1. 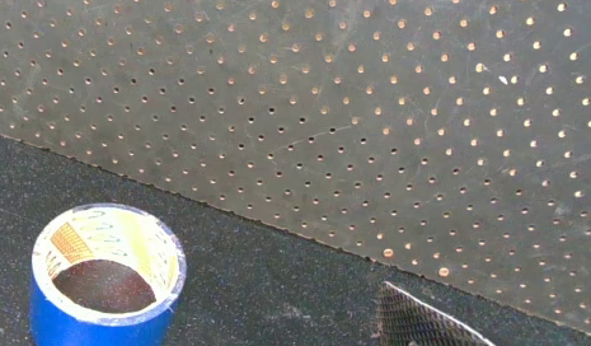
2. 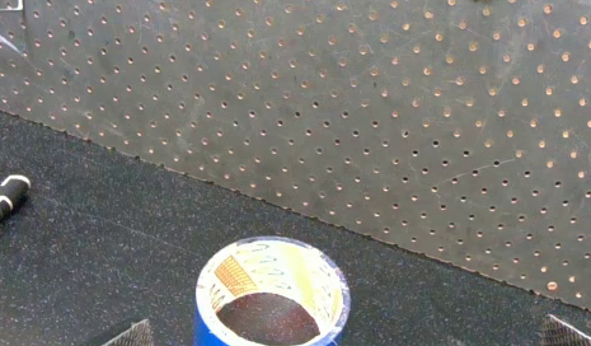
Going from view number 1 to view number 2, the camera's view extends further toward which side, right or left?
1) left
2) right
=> 1
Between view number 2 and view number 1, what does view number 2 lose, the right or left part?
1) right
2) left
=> 1
